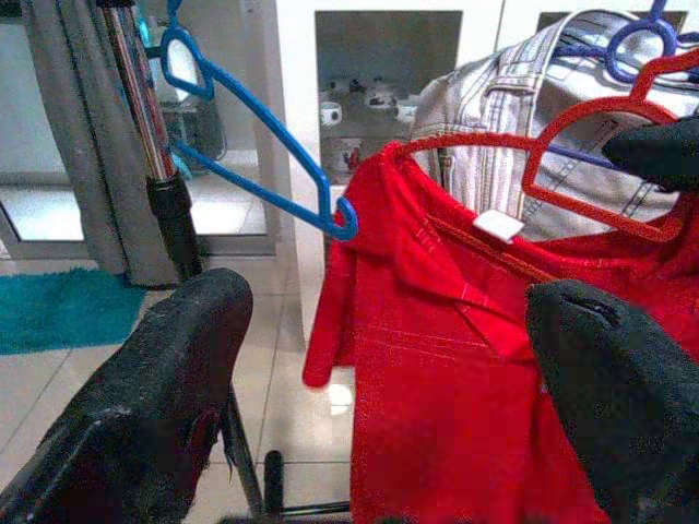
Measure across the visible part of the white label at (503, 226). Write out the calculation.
True size ≈ 2.7 cm
Edge pixels: (479, 214), (517, 234)
Apparent size = √((517 − 479)² + (234 − 214)²) = 43 px
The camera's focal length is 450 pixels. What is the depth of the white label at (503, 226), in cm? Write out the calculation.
Depth = focal length × true size ÷ apparent size = 450 × 2.7 ÷ 43 = 28.3 cm
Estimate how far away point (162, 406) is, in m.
0.061
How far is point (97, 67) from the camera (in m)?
0.931
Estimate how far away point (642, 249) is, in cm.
25.1
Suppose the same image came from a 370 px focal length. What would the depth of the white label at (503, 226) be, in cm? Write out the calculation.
Depth = focal length × true size ÷ apparent size = 370 × 2.7 ÷ 43 = 23.2 cm
